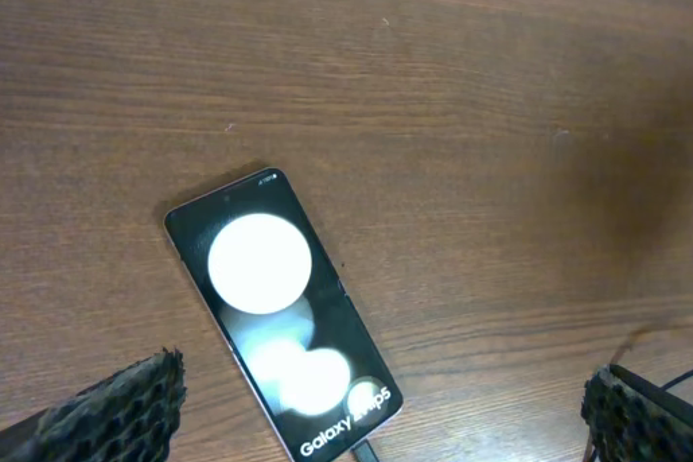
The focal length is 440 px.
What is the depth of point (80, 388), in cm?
21.5
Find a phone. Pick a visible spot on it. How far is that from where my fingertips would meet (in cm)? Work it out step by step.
Where the fingertips would meet: pixel (389, 384), depth ≈ 9.5 cm
Phone: pixel (241, 233), depth ≈ 24.5 cm
Ahead = object depth − fingertip depth = 24.5 − 9.5 = 15.0 cm
Right of the fingertips ≈ -8.4 cm
Down from the fingertips ≈ -3.2 cm
Distance = √(ahead² + right² + down²) = √(15.0² + (-8.4)² + (-3.2)²) = 17.5 cm
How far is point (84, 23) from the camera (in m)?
0.240
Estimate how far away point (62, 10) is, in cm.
23.8
